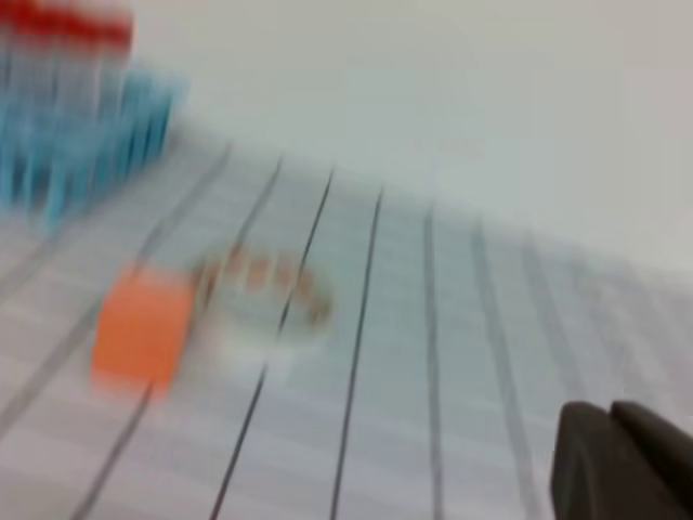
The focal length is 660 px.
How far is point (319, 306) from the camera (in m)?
0.414
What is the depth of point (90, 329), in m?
0.336
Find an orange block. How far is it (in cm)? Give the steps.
Position in the image: (145, 319)
Edges: (99, 318), (186, 337)
Span in pixels = √((186 - 99)² + (337 - 318)²) = 89 px
Actual span ≈ 4.0 cm
Distance = focal length · actual span / span in pixels = 660 · 4.0 / 89 = 29.7 cm
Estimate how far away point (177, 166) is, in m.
0.543
